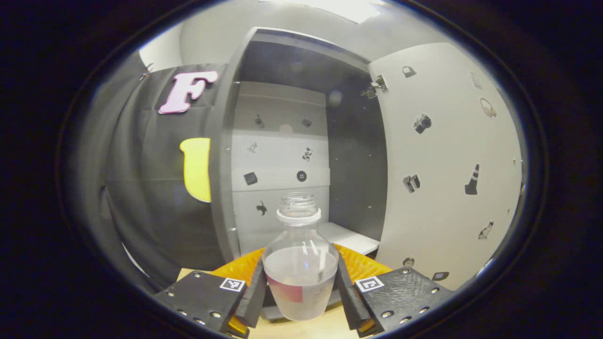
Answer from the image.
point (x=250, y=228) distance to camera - 13.5 cm
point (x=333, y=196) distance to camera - 16.7 cm
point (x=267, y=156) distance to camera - 14.4 cm
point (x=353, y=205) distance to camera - 13.8 cm
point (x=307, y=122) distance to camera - 16.1 cm
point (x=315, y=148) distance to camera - 16.5 cm
